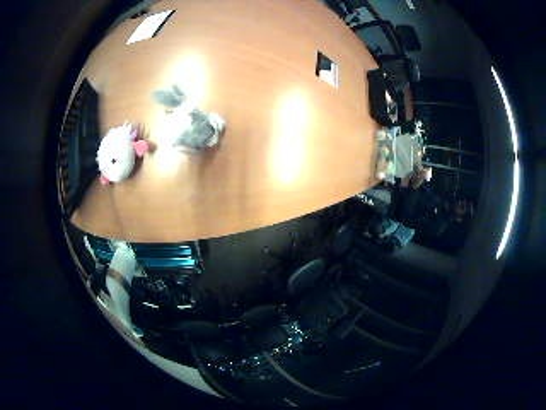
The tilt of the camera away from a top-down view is 37°.
